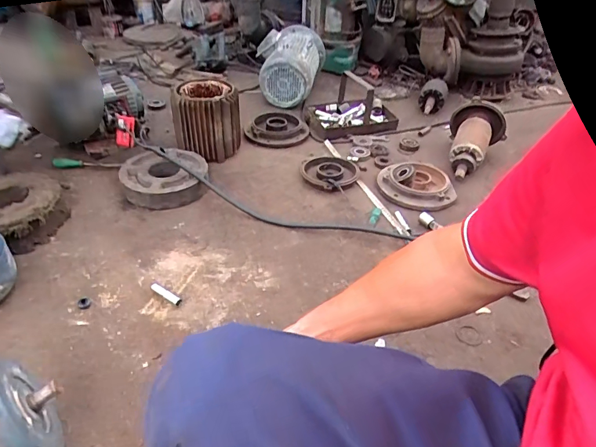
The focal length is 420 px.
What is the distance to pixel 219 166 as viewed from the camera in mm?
1329

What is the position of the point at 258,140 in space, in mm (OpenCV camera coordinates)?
(-129, -268, 1374)

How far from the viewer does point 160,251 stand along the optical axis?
1.043 metres

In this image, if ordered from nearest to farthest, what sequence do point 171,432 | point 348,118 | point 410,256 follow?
point 171,432 < point 410,256 < point 348,118

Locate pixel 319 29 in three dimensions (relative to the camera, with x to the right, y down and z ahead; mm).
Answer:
(82, -735, 1600)

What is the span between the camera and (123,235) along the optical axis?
108.7cm

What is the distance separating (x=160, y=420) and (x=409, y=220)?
0.943 m

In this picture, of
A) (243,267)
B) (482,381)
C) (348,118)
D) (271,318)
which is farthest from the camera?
(348,118)

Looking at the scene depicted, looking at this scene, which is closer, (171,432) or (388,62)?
(171,432)

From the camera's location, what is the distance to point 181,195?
45.41 inches

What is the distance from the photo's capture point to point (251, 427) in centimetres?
26.0

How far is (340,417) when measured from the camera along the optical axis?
0.935ft

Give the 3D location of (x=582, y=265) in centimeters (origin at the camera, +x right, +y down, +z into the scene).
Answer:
(18.2, 2.7, 27.1)

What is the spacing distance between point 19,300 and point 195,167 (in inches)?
21.14

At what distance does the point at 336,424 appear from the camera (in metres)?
0.283

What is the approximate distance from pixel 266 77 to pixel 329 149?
0.331 m

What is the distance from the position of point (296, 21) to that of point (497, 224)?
140.3cm

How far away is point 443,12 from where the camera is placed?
154.7cm

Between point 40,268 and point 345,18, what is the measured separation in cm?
128.4

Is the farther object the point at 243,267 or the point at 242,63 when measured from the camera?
the point at 242,63

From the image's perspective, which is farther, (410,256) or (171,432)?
(410,256)

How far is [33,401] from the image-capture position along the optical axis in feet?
2.034

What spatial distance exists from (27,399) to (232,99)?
0.881m
